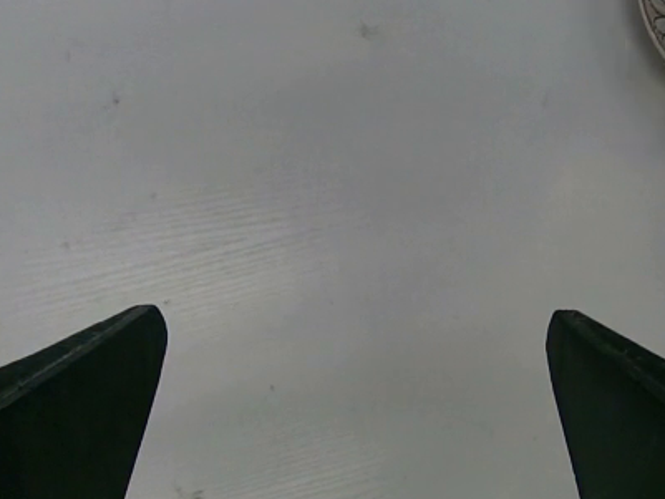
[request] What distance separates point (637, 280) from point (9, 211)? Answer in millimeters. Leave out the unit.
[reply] 464
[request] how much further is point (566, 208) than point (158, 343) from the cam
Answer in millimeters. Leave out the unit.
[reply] 350
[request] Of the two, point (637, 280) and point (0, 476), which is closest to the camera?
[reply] point (0, 476)
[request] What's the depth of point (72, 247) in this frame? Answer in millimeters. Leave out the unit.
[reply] 441
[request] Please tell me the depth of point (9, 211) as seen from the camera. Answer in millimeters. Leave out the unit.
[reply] 437
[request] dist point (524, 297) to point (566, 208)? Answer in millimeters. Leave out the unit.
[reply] 81
